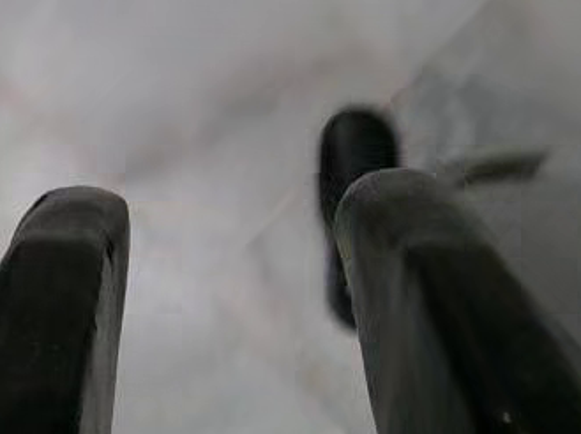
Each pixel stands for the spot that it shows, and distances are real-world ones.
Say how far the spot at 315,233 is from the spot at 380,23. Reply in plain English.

Measured in 3D, the distance from the spot at 315,233 to the spot at 380,23 is 193 millimeters.

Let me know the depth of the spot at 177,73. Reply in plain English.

The spot at 177,73 appears at a camera distance of 636 millimeters.

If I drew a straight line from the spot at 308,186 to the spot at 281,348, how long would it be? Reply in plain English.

Straight-line distance, the spot at 308,186 to the spot at 281,348: 158 millimeters.

